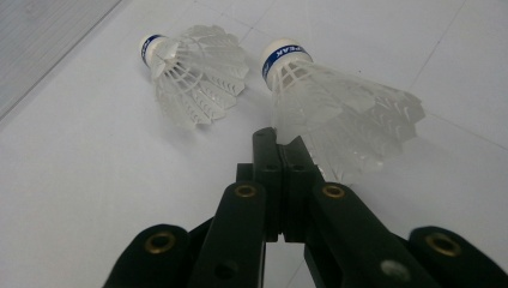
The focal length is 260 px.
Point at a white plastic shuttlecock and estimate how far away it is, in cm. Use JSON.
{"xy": [194, 61], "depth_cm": 19.0}
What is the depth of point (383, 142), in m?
0.128
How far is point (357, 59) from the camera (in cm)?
18.1
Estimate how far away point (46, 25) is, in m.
0.234
